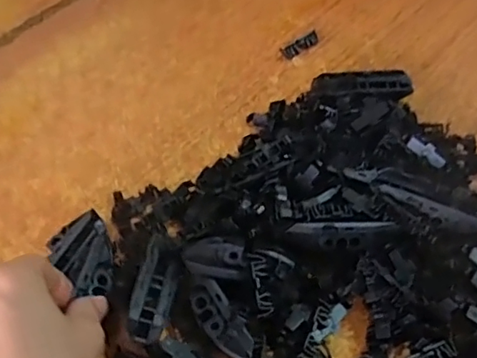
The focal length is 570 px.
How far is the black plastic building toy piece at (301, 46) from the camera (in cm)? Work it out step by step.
Edges: (281, 56), (317, 35)
Physical span ≈ 3.4 cm
Span in the image = sqrt((317 - 281)^2 + (56 - 35)^2) = 42 px
Distance = focal length * physical span / span in the image = 570 * 3.4 / 42 = 46.1 cm
